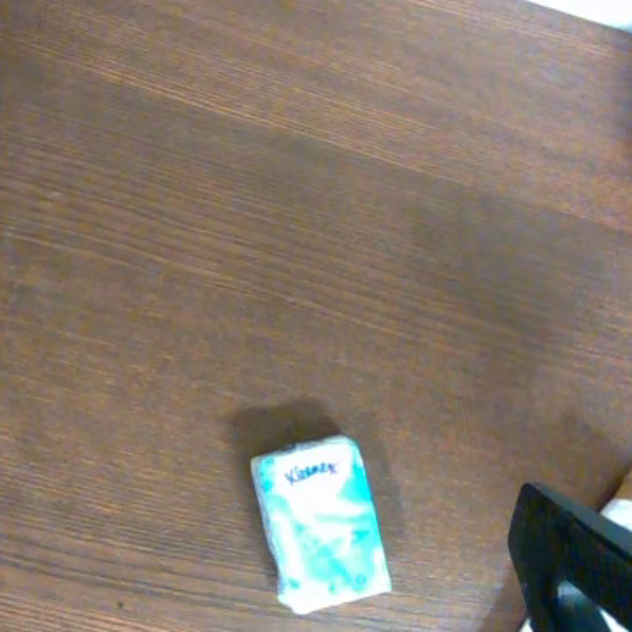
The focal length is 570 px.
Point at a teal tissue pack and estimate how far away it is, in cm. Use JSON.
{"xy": [309, 476], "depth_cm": 27.9}
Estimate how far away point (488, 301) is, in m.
0.34
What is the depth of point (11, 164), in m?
0.32
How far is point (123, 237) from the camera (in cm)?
32.1
